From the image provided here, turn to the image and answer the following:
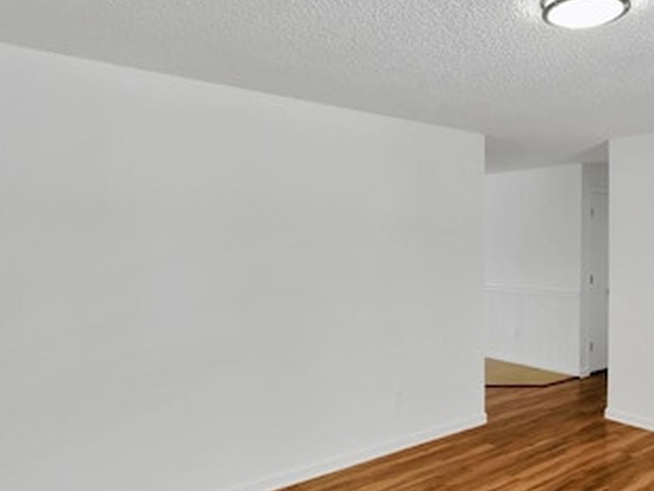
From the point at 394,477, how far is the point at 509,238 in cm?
388

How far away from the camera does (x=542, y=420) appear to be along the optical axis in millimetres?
4189

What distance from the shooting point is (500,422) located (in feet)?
13.8

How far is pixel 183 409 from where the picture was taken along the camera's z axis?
3.02 metres

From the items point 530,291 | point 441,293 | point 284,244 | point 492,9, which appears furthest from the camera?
point 530,291

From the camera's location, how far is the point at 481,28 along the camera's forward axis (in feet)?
7.04

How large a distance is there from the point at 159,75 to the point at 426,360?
2610mm

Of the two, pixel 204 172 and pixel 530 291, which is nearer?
pixel 204 172

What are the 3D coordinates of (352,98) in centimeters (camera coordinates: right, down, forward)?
(20, -91, 332)

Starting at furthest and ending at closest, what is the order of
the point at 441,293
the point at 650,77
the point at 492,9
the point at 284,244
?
the point at 441,293 → the point at 284,244 → the point at 650,77 → the point at 492,9

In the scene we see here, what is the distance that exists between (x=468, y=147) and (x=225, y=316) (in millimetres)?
2361

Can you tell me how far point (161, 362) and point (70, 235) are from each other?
0.78 metres

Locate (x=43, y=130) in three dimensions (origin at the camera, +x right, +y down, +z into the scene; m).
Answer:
(-1.28, -0.53, 2.73)

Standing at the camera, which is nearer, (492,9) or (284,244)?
(492,9)

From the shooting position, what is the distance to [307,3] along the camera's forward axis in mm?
2043

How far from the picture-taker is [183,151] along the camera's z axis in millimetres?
3059

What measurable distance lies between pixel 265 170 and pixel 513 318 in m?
4.26

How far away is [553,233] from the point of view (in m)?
5.76

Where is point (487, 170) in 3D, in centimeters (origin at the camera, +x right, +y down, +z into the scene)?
(198, -90, 611)

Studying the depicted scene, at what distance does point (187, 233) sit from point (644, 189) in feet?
11.4

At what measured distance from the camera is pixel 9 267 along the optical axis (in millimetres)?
2642

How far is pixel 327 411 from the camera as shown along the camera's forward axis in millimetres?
3504

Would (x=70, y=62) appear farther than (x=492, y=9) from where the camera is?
Yes
